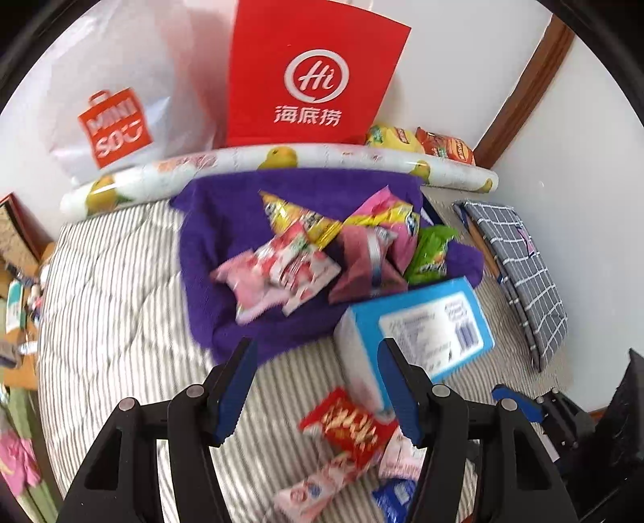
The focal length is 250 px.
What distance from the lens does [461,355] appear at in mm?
196

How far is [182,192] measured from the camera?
0.268m

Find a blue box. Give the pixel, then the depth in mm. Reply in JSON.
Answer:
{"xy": [423, 326], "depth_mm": 201}

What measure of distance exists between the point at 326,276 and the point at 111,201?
0.295 metres

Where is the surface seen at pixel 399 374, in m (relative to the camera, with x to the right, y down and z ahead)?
(0.031, 0.036, 0.085)

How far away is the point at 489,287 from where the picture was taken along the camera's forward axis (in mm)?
335

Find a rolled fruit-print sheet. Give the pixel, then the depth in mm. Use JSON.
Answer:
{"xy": [282, 161], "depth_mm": 292}

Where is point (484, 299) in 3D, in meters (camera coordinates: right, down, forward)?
(0.258, 0.030, 0.319)

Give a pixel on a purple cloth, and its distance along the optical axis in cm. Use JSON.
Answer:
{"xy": [209, 290], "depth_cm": 20.1}

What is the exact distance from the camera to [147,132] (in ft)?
0.672

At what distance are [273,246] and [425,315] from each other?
156 mm

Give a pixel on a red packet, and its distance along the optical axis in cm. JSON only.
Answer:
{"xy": [350, 431], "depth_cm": 17.3}

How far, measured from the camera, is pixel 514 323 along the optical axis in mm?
315

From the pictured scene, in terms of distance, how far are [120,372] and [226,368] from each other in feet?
0.620

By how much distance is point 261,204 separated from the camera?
0.298 m

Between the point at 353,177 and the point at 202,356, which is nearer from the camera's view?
the point at 202,356

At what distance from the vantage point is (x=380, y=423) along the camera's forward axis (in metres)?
0.179

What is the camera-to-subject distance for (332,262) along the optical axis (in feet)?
0.805

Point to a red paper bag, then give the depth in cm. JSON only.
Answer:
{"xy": [314, 77], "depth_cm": 24.1}

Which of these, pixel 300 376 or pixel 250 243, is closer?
pixel 300 376

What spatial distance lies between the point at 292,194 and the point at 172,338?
22.9 cm

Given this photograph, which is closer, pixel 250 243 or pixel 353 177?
pixel 250 243

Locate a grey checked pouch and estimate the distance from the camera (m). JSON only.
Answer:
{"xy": [519, 266], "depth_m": 0.353}
